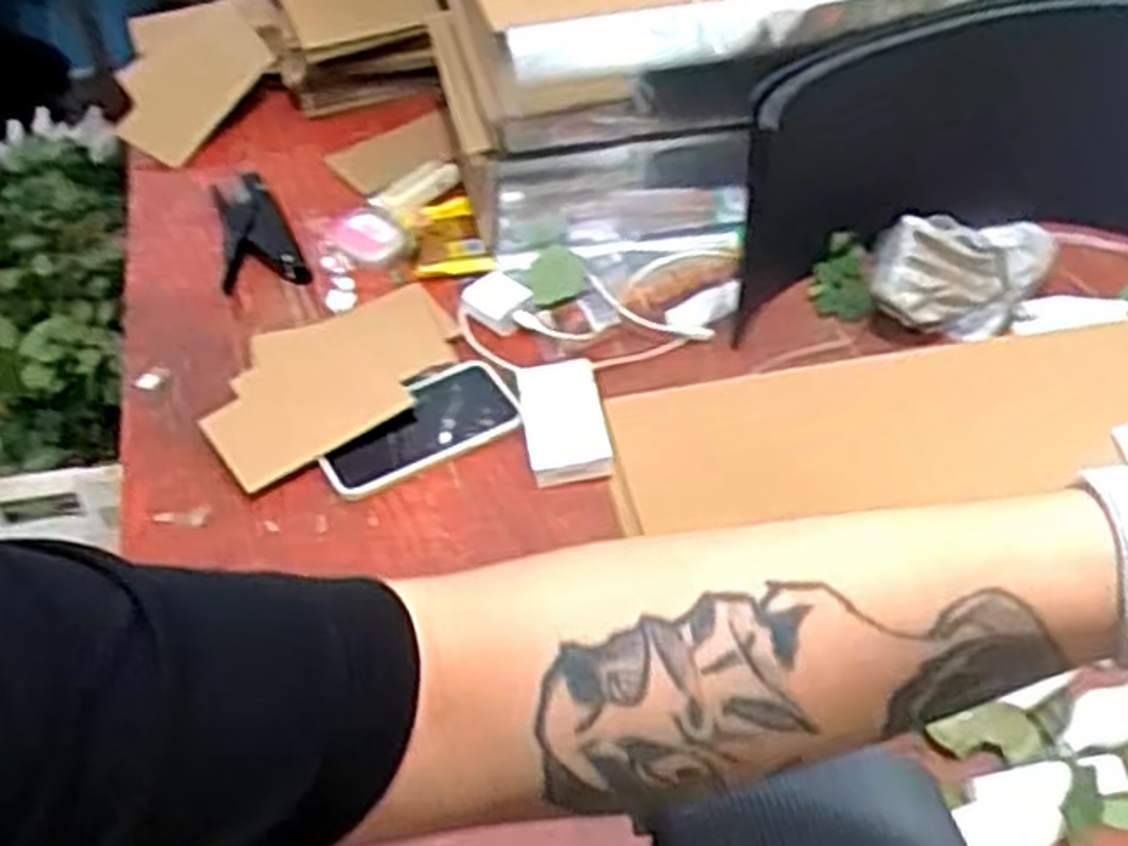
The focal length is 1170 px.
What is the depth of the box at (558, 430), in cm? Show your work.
Edges: (552, 363), (575, 482)
True size across the view ≈ 9.0 cm
Size in pixels = √((575 - 552)² + (482 - 363)²) = 121 px
Distance = focal length × true size / size in pixels = 1170 × 9.0 / 121 = 87.0 cm
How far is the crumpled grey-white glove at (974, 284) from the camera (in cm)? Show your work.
Edges: (871, 252), (1050, 269)
True size across the view ≈ 14.3 cm
Size in pixels = √((1050 - 871)² + (269 - 252)²) = 180 px
Distance = focal length × true size / size in pixels = 1170 × 14.3 / 180 = 93.0 cm
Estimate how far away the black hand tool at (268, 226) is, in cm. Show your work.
Edges: (218, 182), (231, 294)
True size across the view ≈ 10.0 cm
Size in pixels = √((231 - 218)² + (294 - 182)²) = 113 px
Distance = focal length × true size / size in pixels = 1170 × 10.0 / 113 = 103.5 cm
